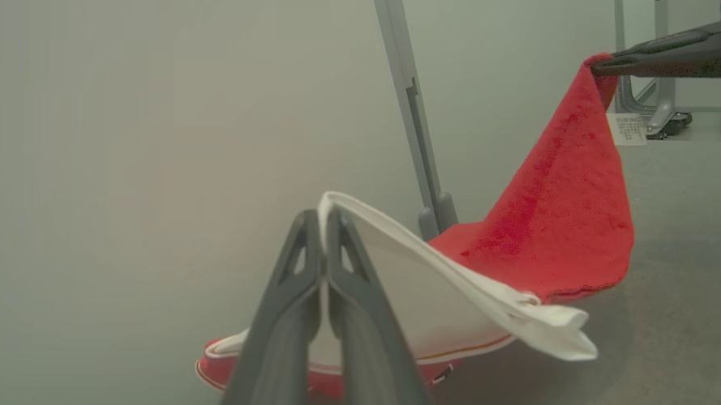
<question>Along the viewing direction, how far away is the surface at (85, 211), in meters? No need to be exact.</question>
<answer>0.44</answer>
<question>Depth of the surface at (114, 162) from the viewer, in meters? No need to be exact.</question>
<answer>0.46</answer>
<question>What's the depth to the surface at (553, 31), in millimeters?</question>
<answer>1046</answer>
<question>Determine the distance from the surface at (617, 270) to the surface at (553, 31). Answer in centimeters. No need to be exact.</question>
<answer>92</answer>
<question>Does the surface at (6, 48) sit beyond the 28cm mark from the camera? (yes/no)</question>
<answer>yes</answer>
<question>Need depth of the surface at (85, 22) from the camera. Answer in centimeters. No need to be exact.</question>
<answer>41</answer>
